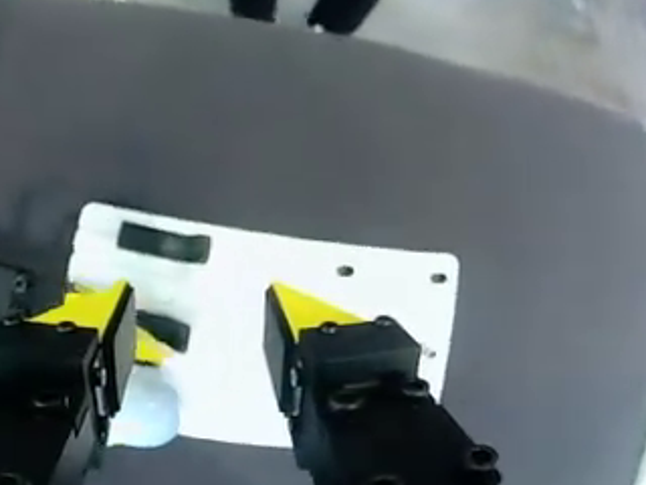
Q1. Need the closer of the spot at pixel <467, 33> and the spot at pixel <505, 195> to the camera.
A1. the spot at pixel <505, 195>

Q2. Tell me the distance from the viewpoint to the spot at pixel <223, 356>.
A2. ~293 millimetres

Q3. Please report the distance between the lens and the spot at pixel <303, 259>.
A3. ~314 millimetres

